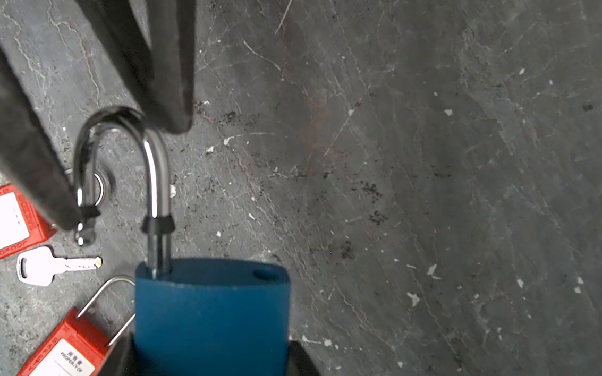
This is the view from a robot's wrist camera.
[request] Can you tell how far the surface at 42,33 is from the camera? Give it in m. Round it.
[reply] About 0.19 m.
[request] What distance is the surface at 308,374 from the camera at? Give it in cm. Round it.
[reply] Approximately 8 cm.
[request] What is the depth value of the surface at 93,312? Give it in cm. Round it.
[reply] 22 cm, roughly.
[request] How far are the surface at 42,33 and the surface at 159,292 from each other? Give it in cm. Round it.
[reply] ~21 cm
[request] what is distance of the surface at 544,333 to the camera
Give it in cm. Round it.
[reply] About 35 cm.
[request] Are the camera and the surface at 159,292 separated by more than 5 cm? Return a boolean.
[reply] true
